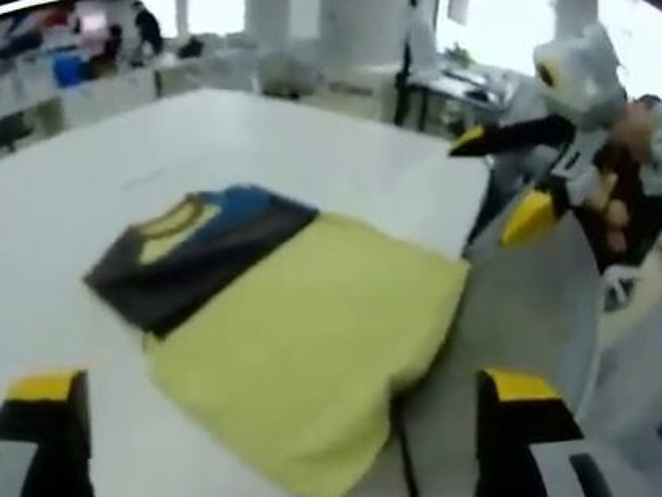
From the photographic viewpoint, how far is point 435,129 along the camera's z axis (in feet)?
8.947

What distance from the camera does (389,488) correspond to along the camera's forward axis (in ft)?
0.721

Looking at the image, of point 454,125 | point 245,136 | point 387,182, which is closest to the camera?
point 387,182

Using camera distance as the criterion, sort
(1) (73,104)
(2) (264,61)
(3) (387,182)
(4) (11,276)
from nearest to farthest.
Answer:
(4) (11,276)
(3) (387,182)
(1) (73,104)
(2) (264,61)

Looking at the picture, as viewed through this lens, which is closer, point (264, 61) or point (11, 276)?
point (11, 276)

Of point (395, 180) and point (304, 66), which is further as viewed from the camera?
point (304, 66)

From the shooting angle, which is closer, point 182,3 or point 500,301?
point 500,301

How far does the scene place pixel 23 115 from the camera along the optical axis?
1892mm

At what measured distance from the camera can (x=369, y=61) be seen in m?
4.516

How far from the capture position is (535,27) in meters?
2.982

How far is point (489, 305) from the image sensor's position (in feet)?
1.329

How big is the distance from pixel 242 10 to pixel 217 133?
4.664m

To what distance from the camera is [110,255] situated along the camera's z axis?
15.50 inches

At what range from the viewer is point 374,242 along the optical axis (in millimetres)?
488

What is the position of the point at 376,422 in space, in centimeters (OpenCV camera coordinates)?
(4.4, 15.0, 26.5)

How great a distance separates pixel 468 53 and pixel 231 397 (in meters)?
4.386

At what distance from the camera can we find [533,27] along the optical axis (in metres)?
2.991

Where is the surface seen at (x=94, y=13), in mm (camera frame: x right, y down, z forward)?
(-3333, -3481, 3155)

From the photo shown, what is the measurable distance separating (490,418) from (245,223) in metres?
0.440

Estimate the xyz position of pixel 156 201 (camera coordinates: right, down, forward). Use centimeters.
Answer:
(-29.9, -8.0, 52.6)

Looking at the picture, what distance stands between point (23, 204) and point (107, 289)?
0.401 m

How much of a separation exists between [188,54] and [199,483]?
3306mm

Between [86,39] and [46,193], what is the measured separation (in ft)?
16.176
